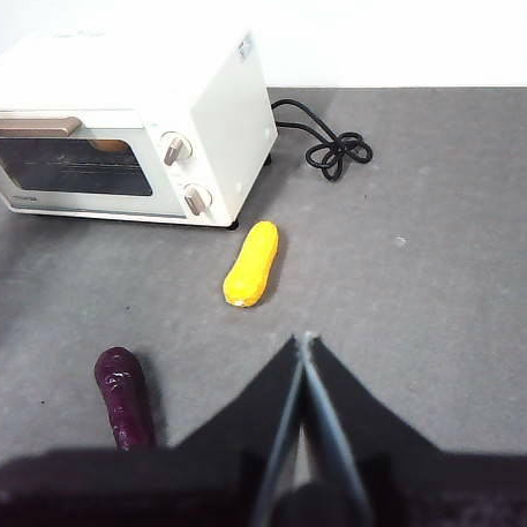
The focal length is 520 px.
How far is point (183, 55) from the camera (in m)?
0.633
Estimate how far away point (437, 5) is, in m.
0.786
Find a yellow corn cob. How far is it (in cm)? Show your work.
Location: (246, 281)
Edges: (237, 256), (269, 272)
Span in pixels = √((269 − 237)² + (272 − 256)²) = 36 px
True span ≈ 4.3 cm
Distance from the camera = focal length × true span / span in pixels = 520 × 4.3 / 36 = 62.1 cm
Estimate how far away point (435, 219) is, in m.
0.662
